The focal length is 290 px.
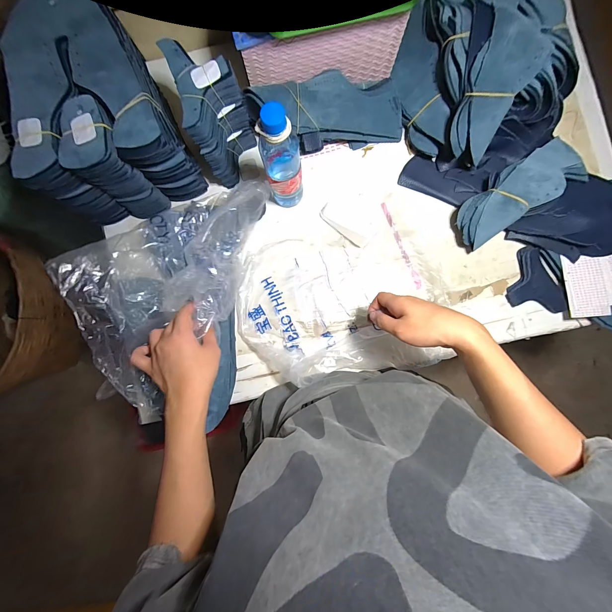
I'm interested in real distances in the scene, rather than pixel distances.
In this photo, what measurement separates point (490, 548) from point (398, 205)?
20.00 inches

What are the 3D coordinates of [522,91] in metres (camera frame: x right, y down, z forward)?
(0.353, -0.350, 0.467)

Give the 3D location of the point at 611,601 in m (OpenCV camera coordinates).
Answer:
(0.161, 0.156, 0.151)

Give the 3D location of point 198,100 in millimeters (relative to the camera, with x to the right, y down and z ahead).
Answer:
(-156, -299, 415)

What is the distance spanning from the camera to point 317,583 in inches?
7.36

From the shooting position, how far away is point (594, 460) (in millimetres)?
267

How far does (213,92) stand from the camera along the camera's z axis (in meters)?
0.427

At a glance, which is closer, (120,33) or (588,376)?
(120,33)

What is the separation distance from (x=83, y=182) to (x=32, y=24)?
22.4 cm

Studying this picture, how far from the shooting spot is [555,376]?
125.7 cm

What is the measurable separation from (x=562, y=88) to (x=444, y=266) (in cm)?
38.5

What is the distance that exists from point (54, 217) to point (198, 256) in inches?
27.24

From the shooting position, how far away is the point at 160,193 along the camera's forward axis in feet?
1.748

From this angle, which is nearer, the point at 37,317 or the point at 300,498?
the point at 300,498

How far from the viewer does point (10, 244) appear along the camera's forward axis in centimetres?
86.8

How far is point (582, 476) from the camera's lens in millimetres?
268

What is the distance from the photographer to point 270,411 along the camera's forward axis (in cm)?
48.9

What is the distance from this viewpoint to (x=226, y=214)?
47.3 cm

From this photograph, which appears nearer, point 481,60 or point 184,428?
point 184,428

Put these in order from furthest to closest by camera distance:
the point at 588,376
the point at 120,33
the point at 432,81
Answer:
1. the point at 588,376
2. the point at 432,81
3. the point at 120,33

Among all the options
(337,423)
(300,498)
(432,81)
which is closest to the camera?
(300,498)

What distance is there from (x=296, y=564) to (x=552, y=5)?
96.0cm

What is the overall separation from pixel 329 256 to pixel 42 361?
46.10 inches
